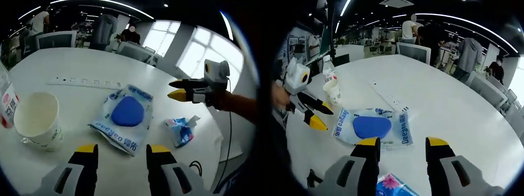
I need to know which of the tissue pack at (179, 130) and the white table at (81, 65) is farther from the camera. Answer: The white table.
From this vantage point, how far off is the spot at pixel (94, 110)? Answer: About 7.6 inches.
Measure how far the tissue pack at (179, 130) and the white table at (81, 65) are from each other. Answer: About 17.9 inches.
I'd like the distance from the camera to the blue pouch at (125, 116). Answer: About 7.5 inches.
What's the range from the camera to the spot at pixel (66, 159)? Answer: About 3.5 inches.
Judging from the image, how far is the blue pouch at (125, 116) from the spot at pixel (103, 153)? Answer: About 3.7 inches.
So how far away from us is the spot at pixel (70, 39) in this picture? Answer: About 21.4 inches.
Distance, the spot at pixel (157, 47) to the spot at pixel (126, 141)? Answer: About 154.4 inches.
